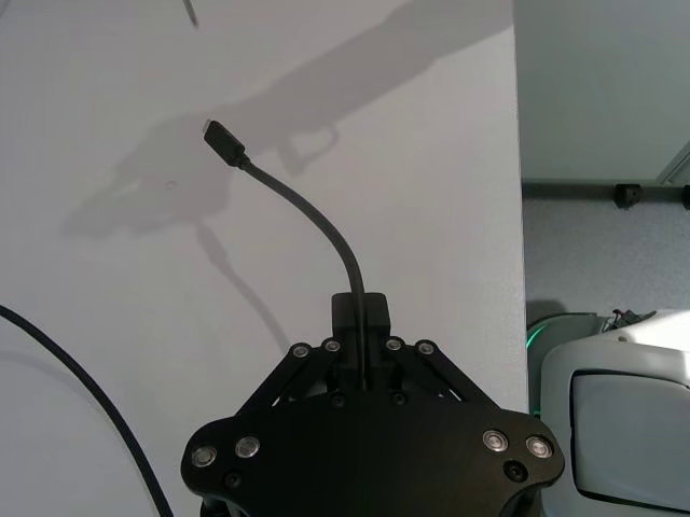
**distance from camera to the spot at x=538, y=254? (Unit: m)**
1.359

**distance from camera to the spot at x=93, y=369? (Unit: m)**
0.262

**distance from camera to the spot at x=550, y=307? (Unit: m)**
1.277

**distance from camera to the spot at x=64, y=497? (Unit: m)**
0.235

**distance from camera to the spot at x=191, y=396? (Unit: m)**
0.246

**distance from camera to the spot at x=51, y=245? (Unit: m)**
0.305

